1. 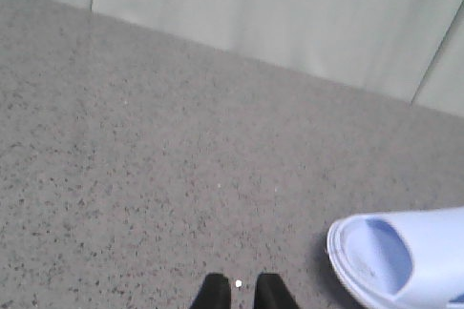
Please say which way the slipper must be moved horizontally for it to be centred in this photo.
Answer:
Left
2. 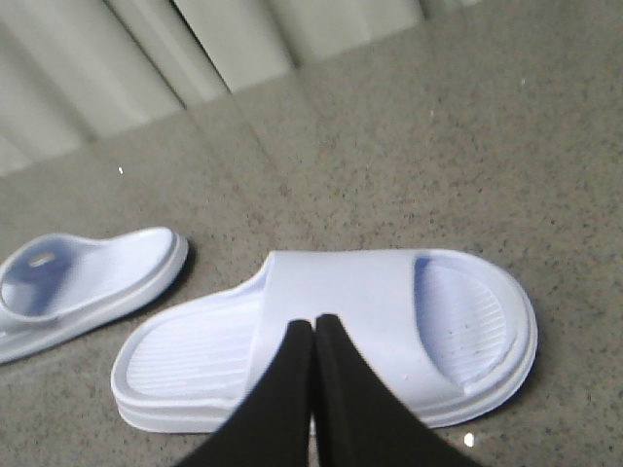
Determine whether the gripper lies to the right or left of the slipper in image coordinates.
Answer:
Right
